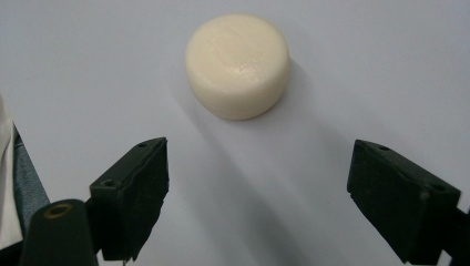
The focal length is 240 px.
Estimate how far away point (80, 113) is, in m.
0.178
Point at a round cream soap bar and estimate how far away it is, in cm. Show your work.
Position in the image: (237, 64)
Opposite edges: (237, 14), (237, 120)
Apparent size = 120 − 14 = 106 px
Real size ≈ 6.8 cm
Distance = focal length × real size ÷ apparent size = 240 × 6.8 ÷ 106 = 15.4 cm
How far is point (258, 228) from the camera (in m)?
0.142
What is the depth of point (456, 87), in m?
0.162
